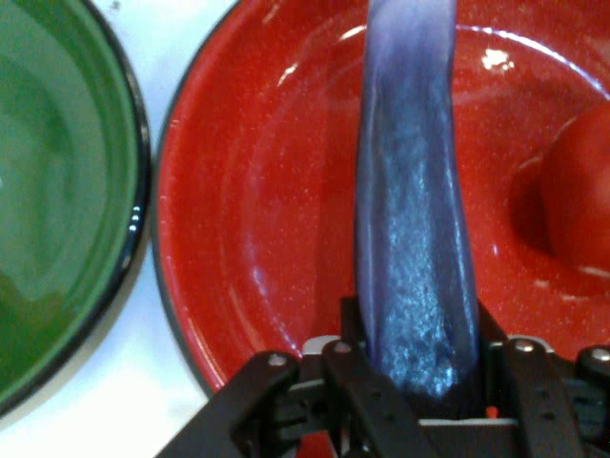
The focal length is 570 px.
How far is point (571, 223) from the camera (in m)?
0.21
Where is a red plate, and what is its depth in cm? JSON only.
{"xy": [254, 195], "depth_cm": 25.1}
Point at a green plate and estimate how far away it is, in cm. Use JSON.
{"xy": [74, 155], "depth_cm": 25.1}
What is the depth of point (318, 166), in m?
0.26
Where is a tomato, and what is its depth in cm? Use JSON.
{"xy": [575, 180], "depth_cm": 20.9}
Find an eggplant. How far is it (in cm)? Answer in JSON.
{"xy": [416, 290], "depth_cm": 15.8}
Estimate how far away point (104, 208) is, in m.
0.24
